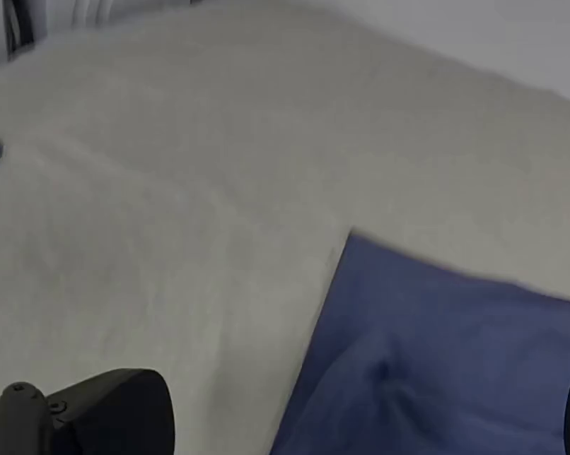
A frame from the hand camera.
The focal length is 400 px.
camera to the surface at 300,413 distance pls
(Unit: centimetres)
approximately 26.3cm
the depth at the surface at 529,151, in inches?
approximately 23.3in
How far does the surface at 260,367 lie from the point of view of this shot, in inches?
approximately 11.3in
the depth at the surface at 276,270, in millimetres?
approximately 353mm
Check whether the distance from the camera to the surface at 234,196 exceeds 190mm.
yes
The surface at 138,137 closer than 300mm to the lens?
no
